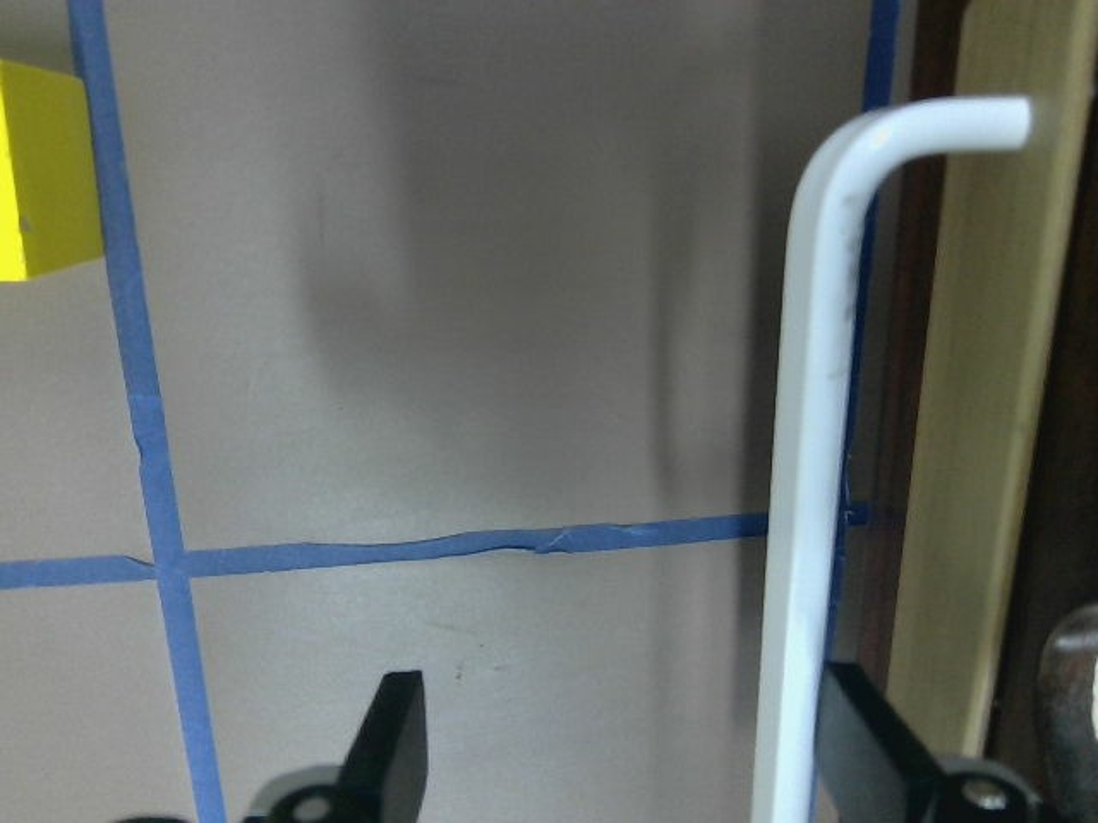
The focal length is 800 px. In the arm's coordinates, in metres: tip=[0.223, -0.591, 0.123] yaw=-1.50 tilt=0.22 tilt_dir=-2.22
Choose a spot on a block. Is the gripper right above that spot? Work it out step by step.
Block: pixel (52, 232)
Spot straight below the gripper: (530, 485)
Gap right in the image ≈ -0.128 m
Gap up in the image ≈ 0.094 m
Image right, in the arm's axes = (cos(yaw), sin(yaw)) = (cos(-1.50), sin(-1.50)) = (0.071, -0.997)
Image up, in the arm's axes = (-sin(yaw), cos(yaw)) = (0.997, 0.071)
Move = gap right × image right + gap up × image up = -0.128 × (0.071, -0.997) + 0.094 × (0.997, 0.071) = (0.085, 0.134) m
Target = tip + move = (0.223, -0.591) + (0.085, 0.134) = (0.308, -0.457) m
Distance to move = √(0.085² + 0.134²) = 0.159 m
Lined up (within 0.02 m)? 0.159 ≥ 0.02, so no
